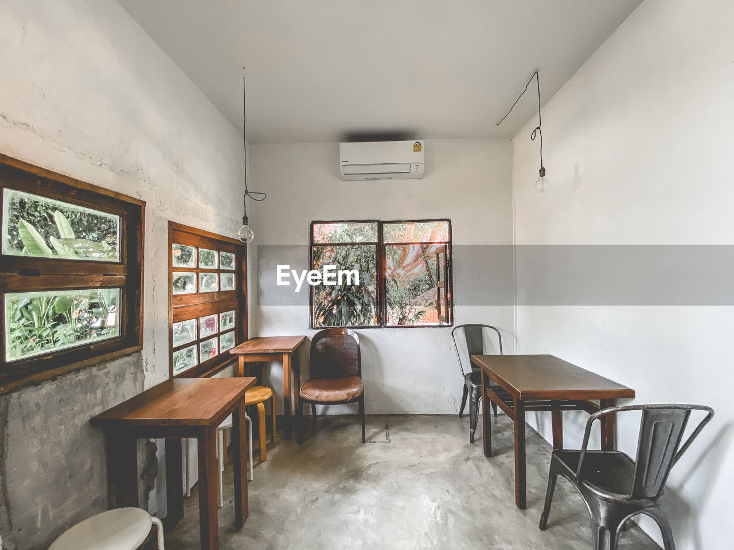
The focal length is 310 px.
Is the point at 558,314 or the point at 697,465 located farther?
the point at 558,314

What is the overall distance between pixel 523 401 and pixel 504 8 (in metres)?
2.29

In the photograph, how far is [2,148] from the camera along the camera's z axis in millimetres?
1102

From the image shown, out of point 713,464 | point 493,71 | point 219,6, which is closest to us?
point 713,464

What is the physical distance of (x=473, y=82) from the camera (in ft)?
7.81

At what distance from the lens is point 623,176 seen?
1880mm

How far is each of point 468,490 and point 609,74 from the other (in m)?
2.93

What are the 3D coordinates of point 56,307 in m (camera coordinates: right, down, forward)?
(-1.35, 0.14, 1.33)

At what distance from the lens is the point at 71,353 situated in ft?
4.57

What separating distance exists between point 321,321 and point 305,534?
188 centimetres

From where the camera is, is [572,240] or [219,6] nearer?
[219,6]

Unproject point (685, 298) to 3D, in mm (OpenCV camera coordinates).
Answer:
(1596, 119, 1531)

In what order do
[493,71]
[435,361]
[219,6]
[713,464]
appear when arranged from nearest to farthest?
[713,464], [219,6], [493,71], [435,361]

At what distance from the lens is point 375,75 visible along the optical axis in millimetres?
2266

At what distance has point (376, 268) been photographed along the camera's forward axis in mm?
3355

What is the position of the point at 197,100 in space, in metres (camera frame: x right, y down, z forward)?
(-1.33, -1.37, 2.39)

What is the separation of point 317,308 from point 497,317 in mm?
1971

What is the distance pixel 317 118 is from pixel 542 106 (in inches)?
80.3

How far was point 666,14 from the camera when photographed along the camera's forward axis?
158 cm

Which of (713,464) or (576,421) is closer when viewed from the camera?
(713,464)

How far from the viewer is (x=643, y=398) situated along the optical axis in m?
1.75

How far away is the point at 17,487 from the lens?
1.12m

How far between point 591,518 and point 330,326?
8.16 feet
